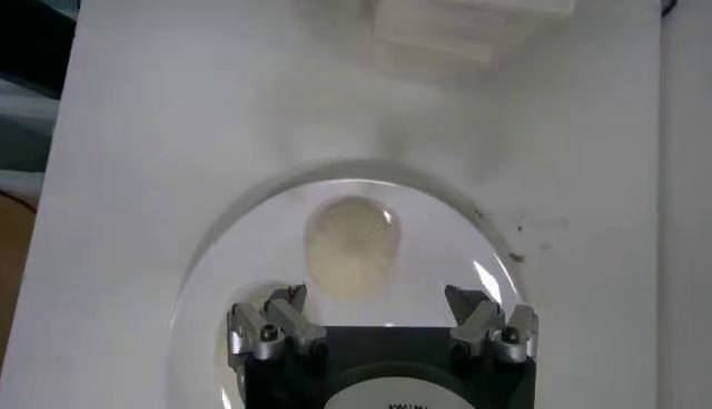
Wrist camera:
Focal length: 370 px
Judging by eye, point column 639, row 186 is 14.6 inches from the camera.
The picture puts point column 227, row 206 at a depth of 13.3 inches.
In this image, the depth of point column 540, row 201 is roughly 14.2 inches.
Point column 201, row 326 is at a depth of 12.2 inches.
